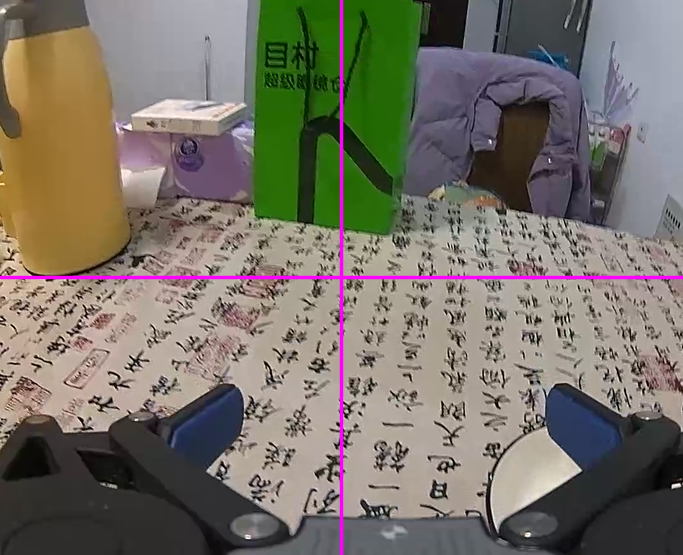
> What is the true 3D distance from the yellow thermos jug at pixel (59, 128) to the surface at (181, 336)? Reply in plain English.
Somewhere around 24.1 centimeters.
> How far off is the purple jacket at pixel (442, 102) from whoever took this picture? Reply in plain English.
Roughly 112.2 centimeters.
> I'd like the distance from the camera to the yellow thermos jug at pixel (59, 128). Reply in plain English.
About 39.2 centimeters from the camera.
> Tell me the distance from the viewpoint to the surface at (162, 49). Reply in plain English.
265.4 centimeters.
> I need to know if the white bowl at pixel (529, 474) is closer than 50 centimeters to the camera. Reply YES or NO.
YES.
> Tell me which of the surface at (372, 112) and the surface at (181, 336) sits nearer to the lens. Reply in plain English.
Pretty sure it's the surface at (181, 336).
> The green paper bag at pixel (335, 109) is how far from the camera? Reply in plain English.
The green paper bag at pixel (335, 109) sits about 51.1 centimeters away.
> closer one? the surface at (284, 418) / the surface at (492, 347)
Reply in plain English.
The surface at (284, 418) is closest.
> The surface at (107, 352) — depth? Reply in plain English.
About 36.5 centimeters from the camera.
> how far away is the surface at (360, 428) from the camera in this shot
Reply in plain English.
Estimated at 31.8 centimeters.
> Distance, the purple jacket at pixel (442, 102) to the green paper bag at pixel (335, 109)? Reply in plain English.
Roughly 71.0 centimeters.
